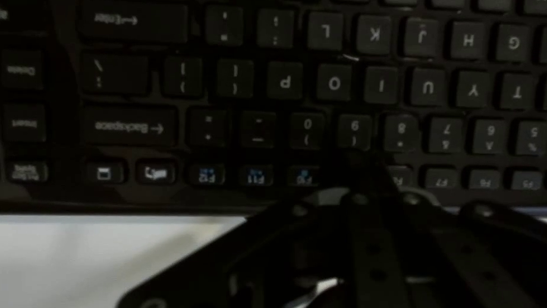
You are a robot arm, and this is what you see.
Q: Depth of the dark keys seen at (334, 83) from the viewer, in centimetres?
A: 16.6 cm
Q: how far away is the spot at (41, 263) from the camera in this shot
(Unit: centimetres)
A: 19.9 cm
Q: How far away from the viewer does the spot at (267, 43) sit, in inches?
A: 6.3 in
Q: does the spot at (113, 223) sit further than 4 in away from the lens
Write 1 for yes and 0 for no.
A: 1
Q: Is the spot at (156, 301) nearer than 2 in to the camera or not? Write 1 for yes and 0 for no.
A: 0
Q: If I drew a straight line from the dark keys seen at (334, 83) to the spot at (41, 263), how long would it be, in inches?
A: 6.0 in
